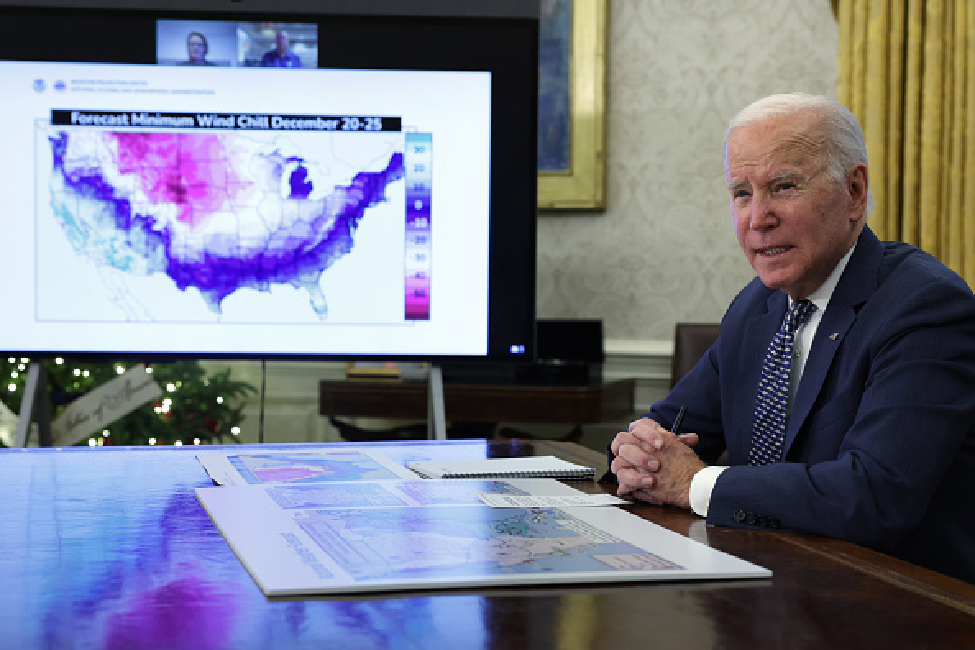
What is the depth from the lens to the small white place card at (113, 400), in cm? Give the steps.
Edges: (51, 437), (154, 379)
Physical span across the line of sight ≈ 28.3 cm
Span in pixels = √((154 - 51)² + (437 - 379)²) = 118 px
Focal length ≈ 1110 px
Distance = focal length · physical span / span in pixels = 1110 · 28.3 / 118 = 266.2 cm
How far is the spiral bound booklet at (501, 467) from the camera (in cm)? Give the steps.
Edges: (408, 467), (594, 468)
Physical span across the line of sight ≈ 29.4 cm
Span in pixels = √((594 - 408)² + (468 - 467)²) = 186 px
Distance = focal length · physical span / span in pixels = 1110 · 29.4 / 186 = 175.5 cm
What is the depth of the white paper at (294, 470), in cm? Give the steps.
Edges: (203, 469), (398, 463)
Physical span across the line of sight ≈ 30.9 cm
Span in pixels = √((398 - 203)² + (469 - 463)²) = 195 px
Distance = focal length · physical span / span in pixels = 1110 · 30.9 / 195 = 175.9 cm
